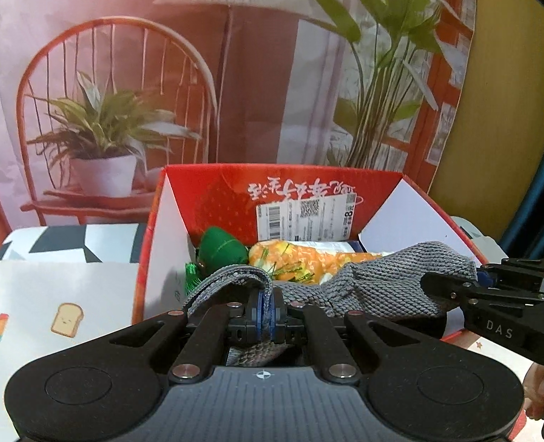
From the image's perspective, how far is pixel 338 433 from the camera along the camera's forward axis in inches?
1.49

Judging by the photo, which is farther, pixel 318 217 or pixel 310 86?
pixel 310 86

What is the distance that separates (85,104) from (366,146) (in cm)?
53.0

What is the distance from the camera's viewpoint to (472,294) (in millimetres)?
133

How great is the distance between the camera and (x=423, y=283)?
17.6cm

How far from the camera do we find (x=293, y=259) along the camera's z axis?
24.9 cm

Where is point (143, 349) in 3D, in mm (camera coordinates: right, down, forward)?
(-37, 37, 63)

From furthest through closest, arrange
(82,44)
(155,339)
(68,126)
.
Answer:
(68,126), (82,44), (155,339)

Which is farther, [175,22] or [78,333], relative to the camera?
[175,22]

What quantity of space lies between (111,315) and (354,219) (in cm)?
33.1

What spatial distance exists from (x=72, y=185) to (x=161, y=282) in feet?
1.361

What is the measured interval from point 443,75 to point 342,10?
259 mm

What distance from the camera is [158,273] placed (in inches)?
6.79

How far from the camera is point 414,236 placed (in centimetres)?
29.2

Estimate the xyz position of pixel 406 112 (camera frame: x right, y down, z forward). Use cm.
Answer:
(27.1, -22.1, 45.1)

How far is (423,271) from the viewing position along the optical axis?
18.2 cm

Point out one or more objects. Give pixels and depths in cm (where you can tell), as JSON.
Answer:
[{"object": "orange patterned plush", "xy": [304, 261], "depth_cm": 25.0}, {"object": "green plush toy", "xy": [220, 250], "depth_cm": 25.7}, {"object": "open red cardboard box", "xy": [304, 193], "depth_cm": 31.1}, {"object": "yellow wall", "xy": [500, 114]}, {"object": "grey knitted cloth", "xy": [386, 277], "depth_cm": 18.9}]

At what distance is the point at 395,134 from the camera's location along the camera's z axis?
18.94 inches
